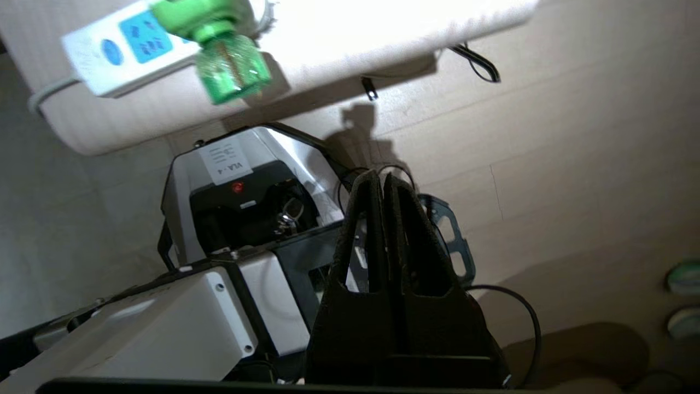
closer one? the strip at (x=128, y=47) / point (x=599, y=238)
the strip at (x=128, y=47)

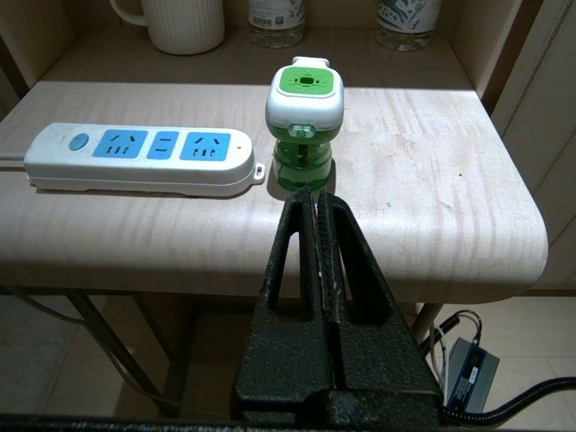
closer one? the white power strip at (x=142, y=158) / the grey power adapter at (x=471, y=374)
the white power strip

